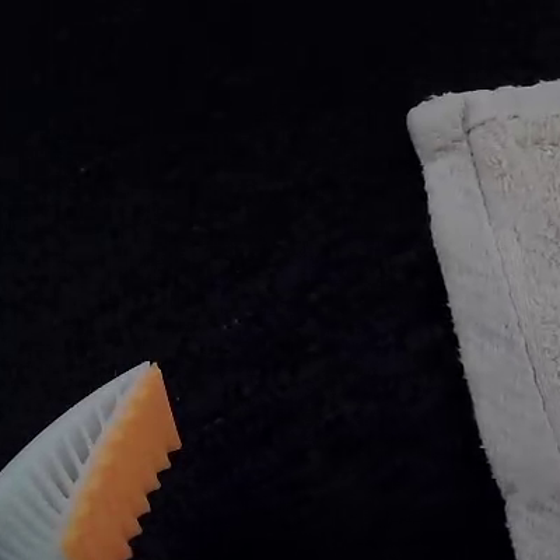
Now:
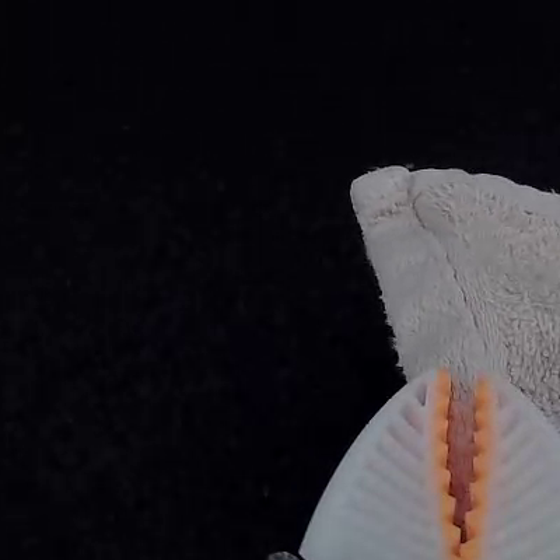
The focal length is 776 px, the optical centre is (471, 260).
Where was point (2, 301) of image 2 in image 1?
out of view
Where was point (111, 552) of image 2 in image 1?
out of view
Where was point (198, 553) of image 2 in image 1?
out of view
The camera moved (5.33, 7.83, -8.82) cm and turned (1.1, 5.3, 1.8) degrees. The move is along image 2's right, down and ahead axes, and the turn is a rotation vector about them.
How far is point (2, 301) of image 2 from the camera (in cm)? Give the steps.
Same point in image 1: out of view, so can't triangulate
Estimated depth ~ 18.9 cm
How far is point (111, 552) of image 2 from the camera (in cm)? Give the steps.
Same point in image 1: out of view, so can't triangulate
Estimated depth ~ 16.3 cm
